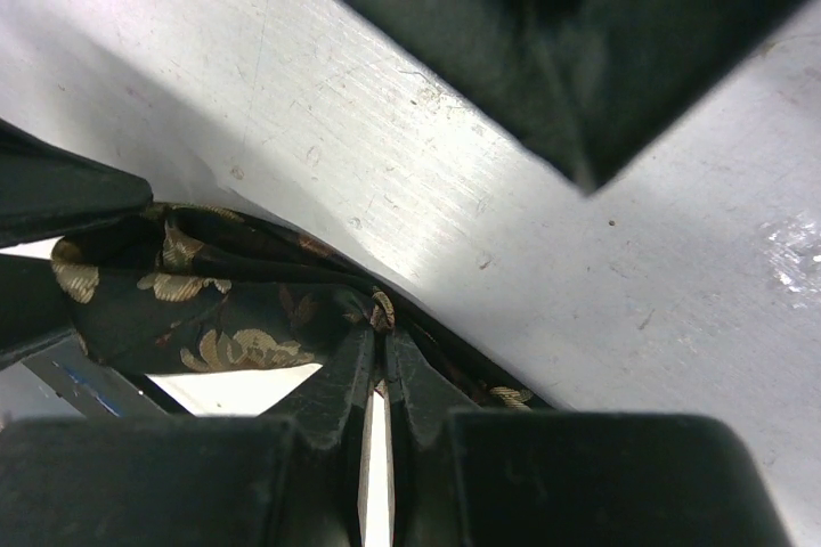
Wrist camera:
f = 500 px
What lateral offset separates the fabric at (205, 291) from the gripper's fingertips?
[A] left 1.8 inches
[B] right 1.8 inches
A
